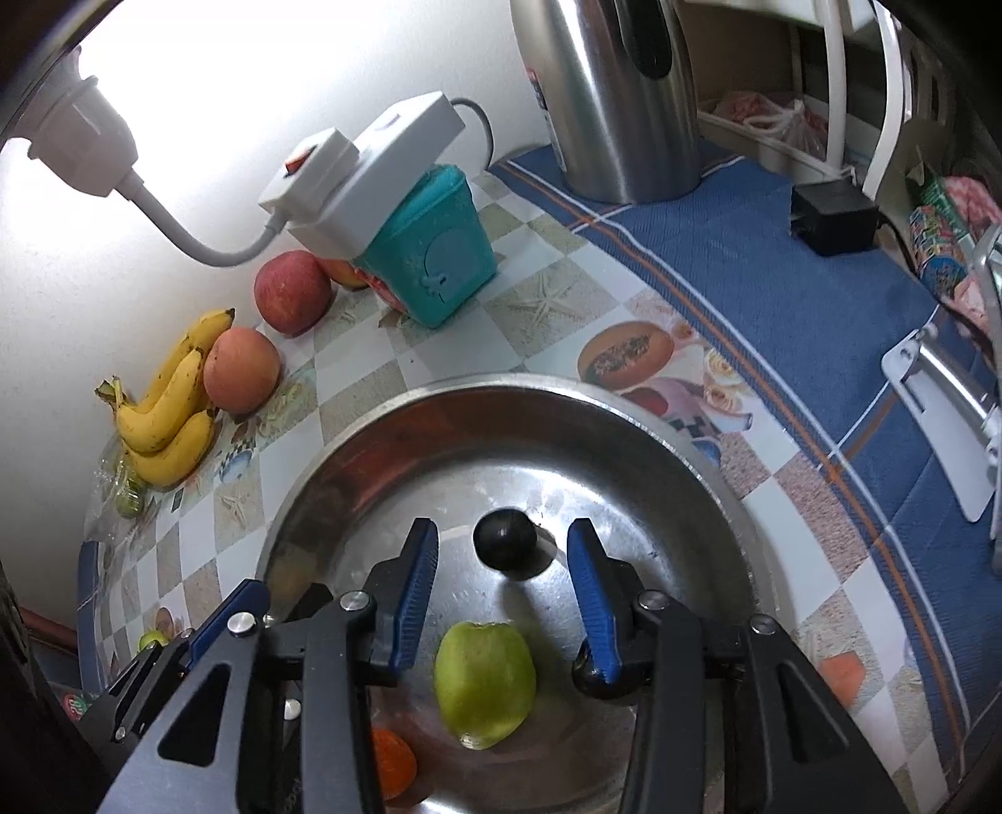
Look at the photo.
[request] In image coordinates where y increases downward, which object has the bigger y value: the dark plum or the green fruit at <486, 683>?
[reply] the green fruit
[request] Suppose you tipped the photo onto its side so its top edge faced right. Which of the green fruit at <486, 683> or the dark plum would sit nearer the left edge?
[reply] the green fruit
